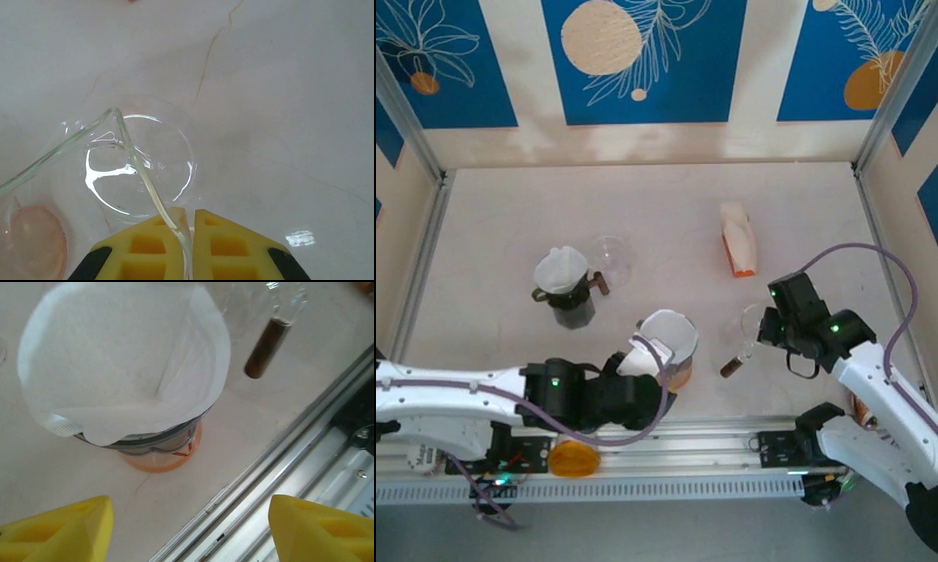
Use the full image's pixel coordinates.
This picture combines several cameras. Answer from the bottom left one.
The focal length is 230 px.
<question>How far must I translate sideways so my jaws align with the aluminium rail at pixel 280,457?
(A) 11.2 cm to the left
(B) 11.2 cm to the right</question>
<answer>(B)</answer>
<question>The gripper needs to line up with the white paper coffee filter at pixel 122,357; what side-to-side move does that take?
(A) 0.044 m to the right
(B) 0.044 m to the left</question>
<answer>(B)</answer>
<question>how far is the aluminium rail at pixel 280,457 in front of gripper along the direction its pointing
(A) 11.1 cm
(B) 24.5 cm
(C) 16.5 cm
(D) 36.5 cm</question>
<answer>(C)</answer>
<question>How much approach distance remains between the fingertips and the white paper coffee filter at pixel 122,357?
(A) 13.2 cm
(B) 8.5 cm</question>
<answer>(B)</answer>
